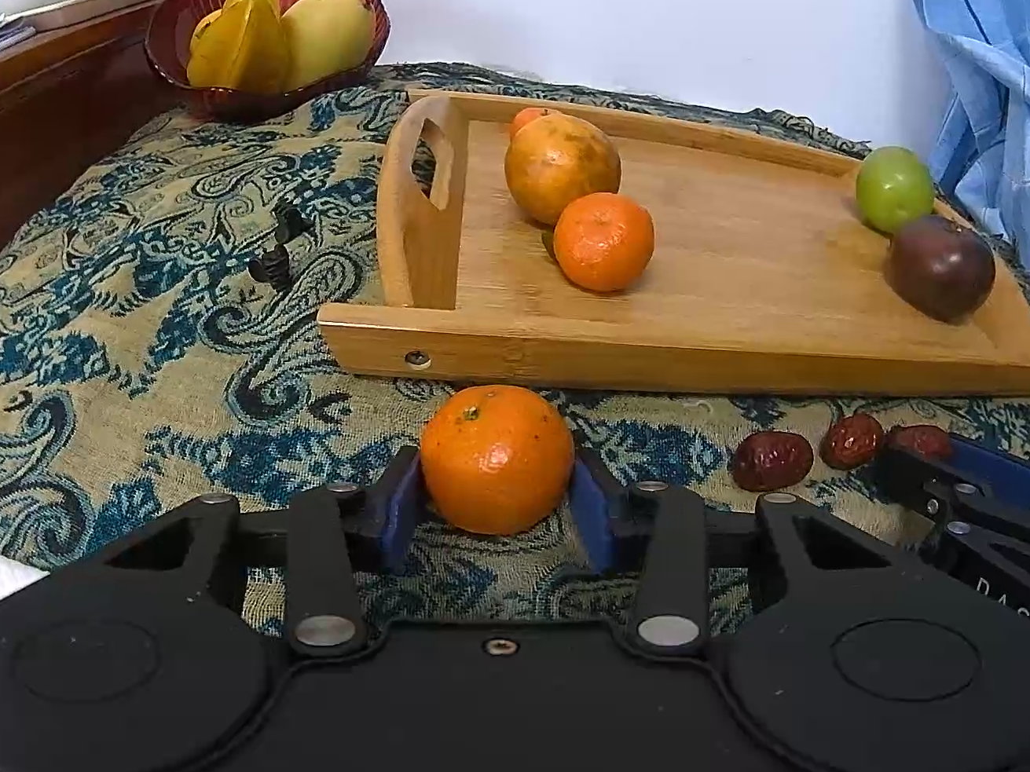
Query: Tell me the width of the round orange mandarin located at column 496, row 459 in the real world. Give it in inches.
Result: 1.5 in
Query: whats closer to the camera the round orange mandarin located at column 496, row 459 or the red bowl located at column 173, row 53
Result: the round orange mandarin
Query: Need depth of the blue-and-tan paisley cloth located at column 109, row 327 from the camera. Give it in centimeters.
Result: 20.0 cm
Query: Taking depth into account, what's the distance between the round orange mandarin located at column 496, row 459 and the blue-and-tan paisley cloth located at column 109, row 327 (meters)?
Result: 0.174 m
